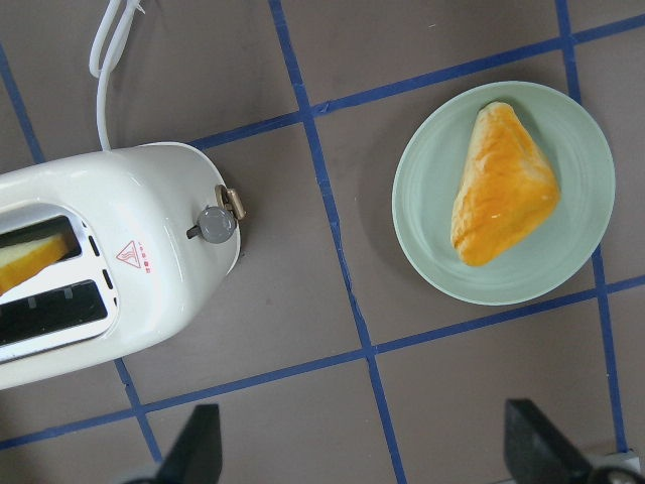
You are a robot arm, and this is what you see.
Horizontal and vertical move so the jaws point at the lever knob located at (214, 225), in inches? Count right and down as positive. (-3.3, -2.1)
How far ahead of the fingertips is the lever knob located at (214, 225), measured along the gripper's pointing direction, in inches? 5.7
